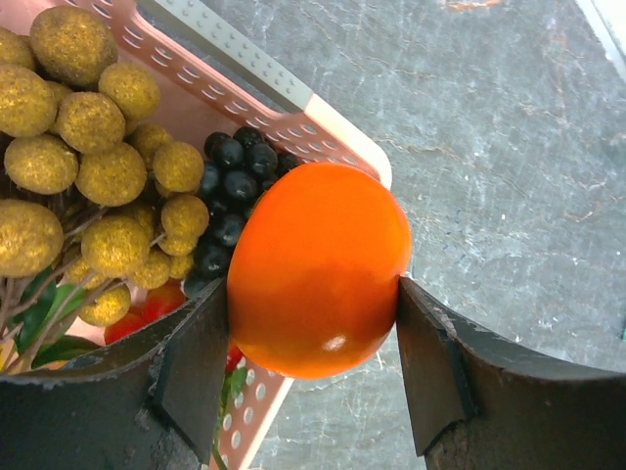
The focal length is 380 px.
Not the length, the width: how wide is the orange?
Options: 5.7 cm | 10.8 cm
5.7 cm
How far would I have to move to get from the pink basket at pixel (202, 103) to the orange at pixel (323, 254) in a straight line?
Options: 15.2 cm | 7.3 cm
15.2 cm
